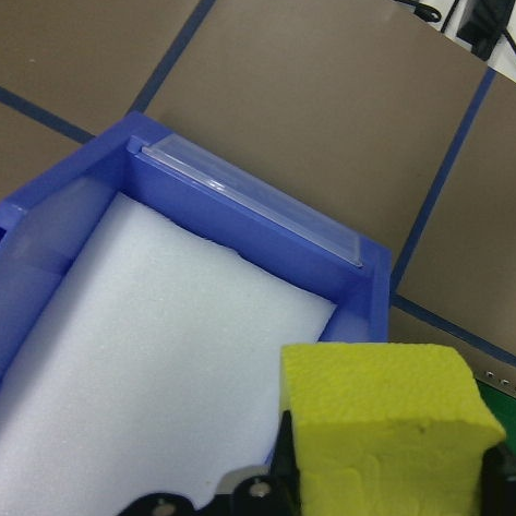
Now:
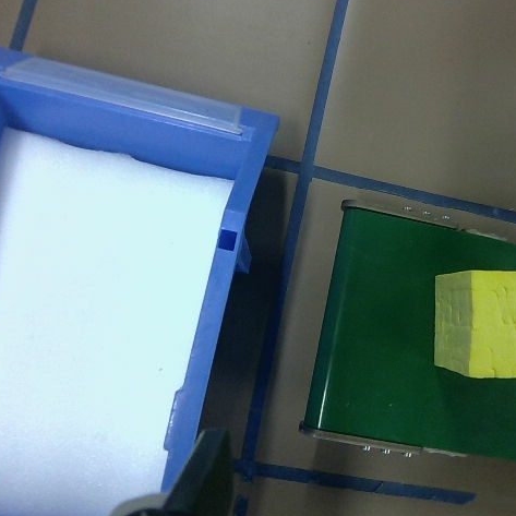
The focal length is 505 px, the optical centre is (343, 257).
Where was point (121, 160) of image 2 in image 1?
[226, 255]
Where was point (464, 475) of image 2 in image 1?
out of view
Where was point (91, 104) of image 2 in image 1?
[227, 205]
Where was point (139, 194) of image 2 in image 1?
[234, 293]
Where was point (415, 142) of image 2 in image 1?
[490, 292]
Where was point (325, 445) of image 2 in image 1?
out of view
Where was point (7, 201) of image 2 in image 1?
[98, 269]
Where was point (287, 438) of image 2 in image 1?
out of view
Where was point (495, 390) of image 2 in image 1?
out of view
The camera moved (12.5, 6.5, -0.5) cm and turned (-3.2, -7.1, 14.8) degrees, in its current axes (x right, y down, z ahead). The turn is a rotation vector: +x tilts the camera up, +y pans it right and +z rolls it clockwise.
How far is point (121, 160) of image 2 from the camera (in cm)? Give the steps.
In image 1: (226, 255)
Lens distortion: small
Without the rotation = (226, 255) rotated by (3.2, 7.1, -14.8) degrees = (289, 249)
Parallax in x = 289 - 121 = 168 px
Pixels from centre = 289 - 343 = -54 px
Depth = (focal length * move right - pixels from centre * move ahead) / parallax = (505 * 12.5 - (-54) * (-0.5)) / 168 = (6312.5 - 27) / 168 = 6285.5 / 168 = 37.4 cm
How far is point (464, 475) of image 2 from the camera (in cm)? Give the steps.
In image 1: out of view, so can't triangulate
Estimated depth ~ 41.3 cm
